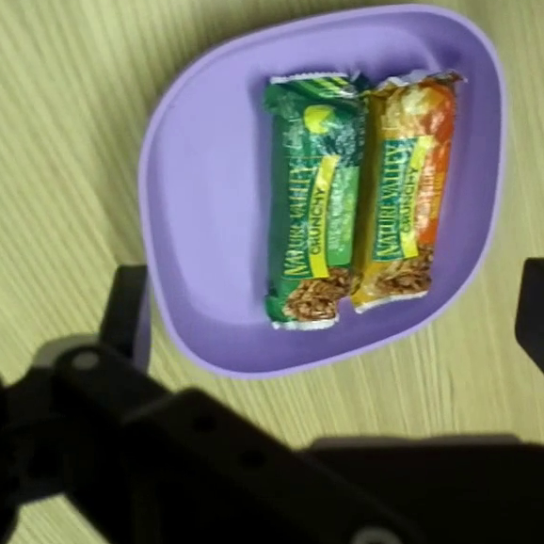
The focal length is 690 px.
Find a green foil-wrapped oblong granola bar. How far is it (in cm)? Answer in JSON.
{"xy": [314, 103], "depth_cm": 30.9}
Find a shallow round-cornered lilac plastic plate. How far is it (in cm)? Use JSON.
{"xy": [205, 152], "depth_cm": 32.7}
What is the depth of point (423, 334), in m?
0.428
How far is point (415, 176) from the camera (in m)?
0.330
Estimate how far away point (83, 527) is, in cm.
42.3
